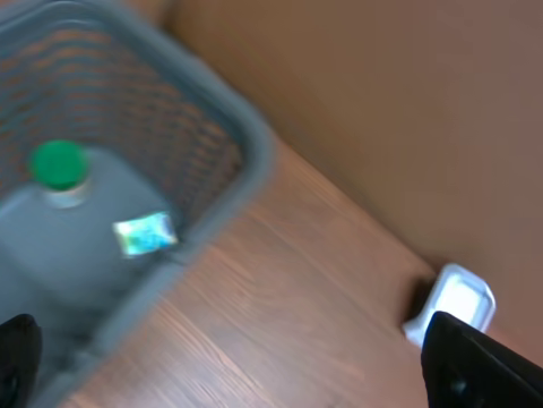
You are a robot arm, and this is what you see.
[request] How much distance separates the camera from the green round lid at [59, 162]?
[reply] It's 47 cm away.
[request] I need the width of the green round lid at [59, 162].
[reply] Something like 7 cm.
